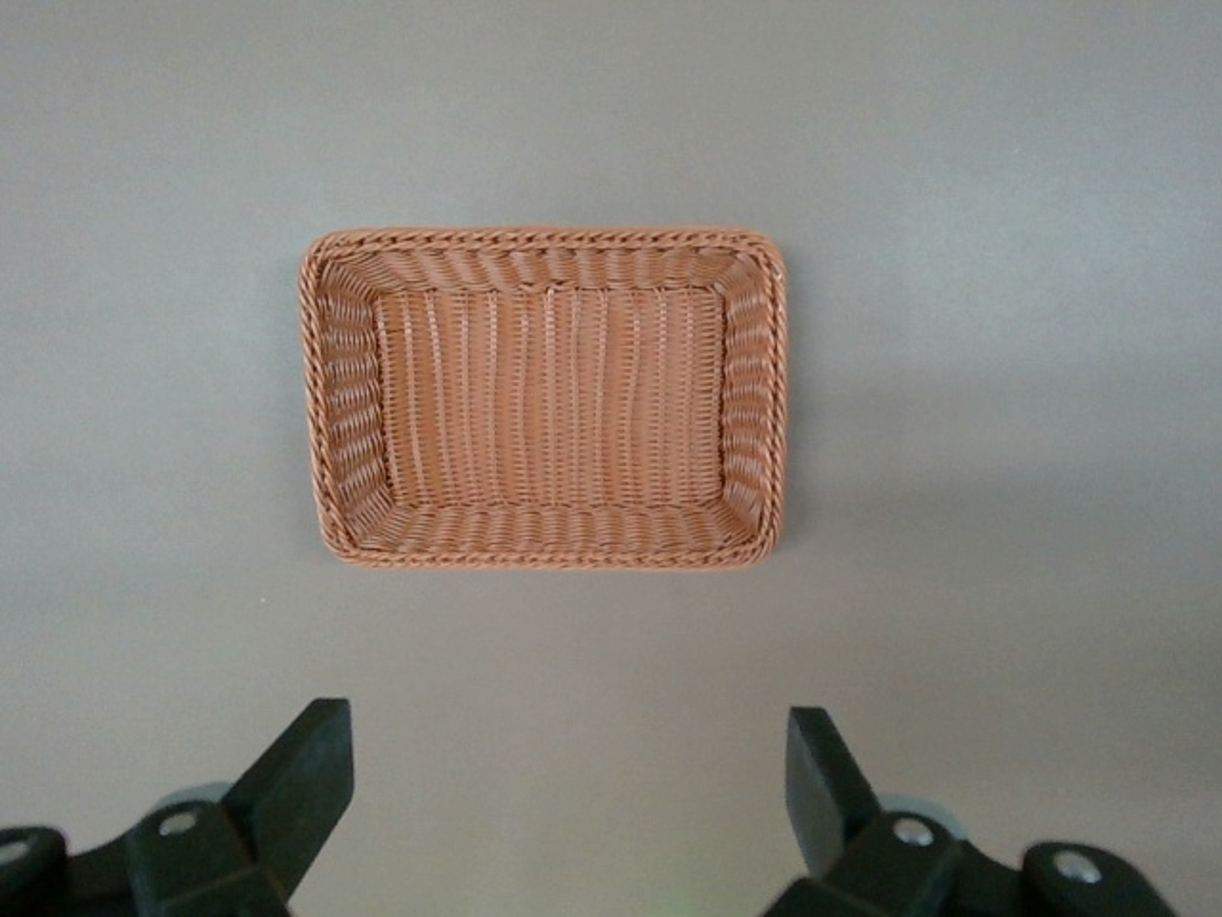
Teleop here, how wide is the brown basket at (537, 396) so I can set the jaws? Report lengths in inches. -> 9.5 inches
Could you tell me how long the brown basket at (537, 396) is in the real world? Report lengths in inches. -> 13.5 inches
